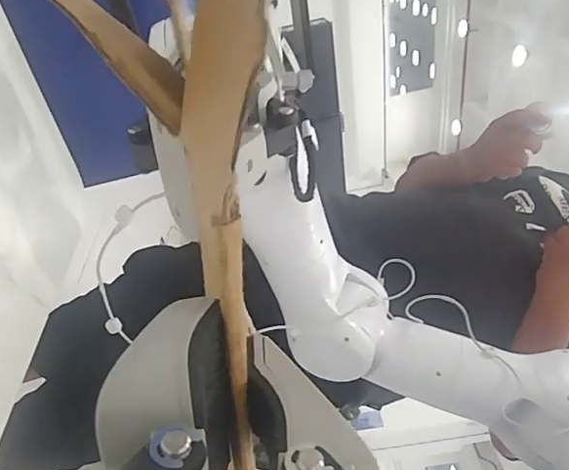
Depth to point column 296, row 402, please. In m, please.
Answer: 0.103 m.
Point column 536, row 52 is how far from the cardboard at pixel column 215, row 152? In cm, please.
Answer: 664.3 cm.
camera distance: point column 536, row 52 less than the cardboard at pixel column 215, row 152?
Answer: No.
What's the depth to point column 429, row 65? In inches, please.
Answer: 279.9 in.
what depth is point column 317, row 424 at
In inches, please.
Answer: 3.8 in.
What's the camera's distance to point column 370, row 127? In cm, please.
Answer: 721.7 cm.
